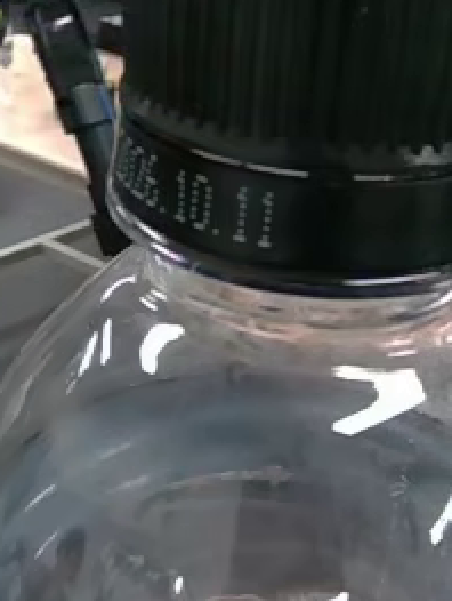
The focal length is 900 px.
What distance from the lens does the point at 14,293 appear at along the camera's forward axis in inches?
115.65

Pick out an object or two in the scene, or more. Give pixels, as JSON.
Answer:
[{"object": "bottle", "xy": [300, 558]}]

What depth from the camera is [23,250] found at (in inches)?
114.68

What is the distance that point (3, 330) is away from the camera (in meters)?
2.716

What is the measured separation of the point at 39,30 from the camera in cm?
63.0
